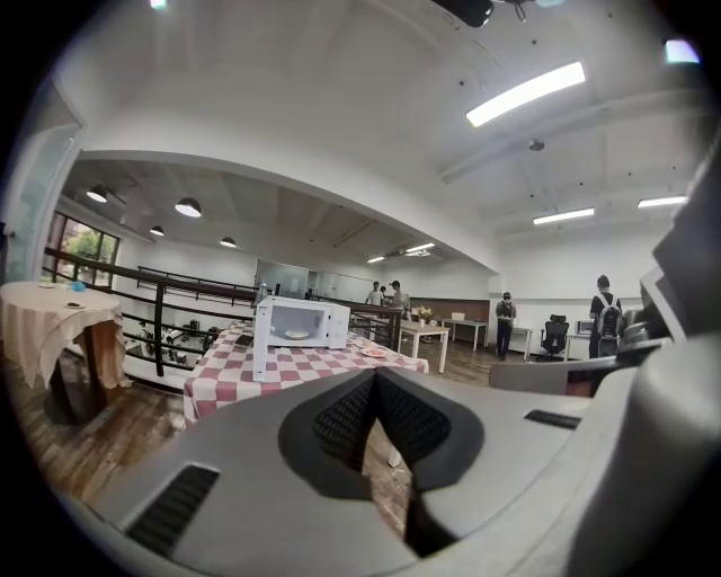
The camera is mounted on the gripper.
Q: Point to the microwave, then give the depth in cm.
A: (x=299, y=325), 95 centimeters
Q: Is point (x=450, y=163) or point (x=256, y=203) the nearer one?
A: point (x=450, y=163)
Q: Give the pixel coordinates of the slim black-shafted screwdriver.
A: Not in this picture
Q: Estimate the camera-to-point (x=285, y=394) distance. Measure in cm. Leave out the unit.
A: 7
